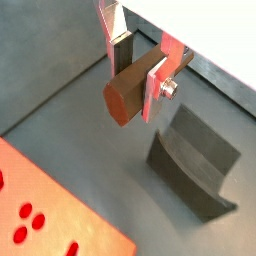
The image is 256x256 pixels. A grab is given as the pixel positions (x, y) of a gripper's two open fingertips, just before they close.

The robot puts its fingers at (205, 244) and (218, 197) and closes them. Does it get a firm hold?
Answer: No

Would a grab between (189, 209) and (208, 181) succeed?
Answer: Yes

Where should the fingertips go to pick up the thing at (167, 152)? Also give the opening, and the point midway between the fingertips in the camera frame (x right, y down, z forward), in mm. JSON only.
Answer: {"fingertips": [[170, 198], [188, 165]], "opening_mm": 55, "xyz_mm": [84, 60, 241]}

